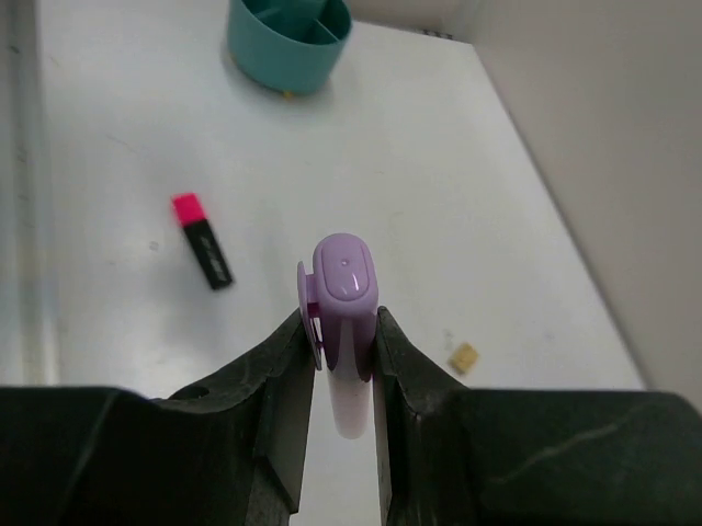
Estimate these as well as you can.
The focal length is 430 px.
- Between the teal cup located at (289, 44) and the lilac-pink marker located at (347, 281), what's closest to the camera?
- The lilac-pink marker
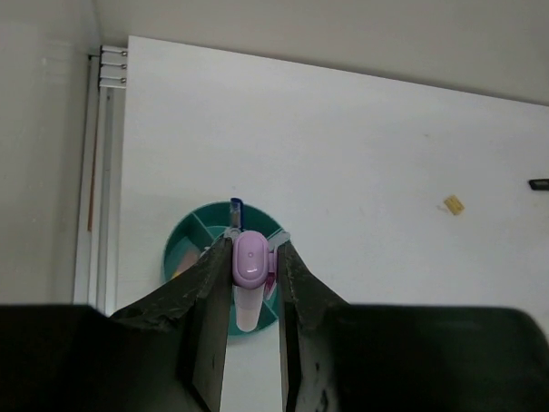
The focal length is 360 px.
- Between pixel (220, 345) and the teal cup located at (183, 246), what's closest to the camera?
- Pixel (220, 345)
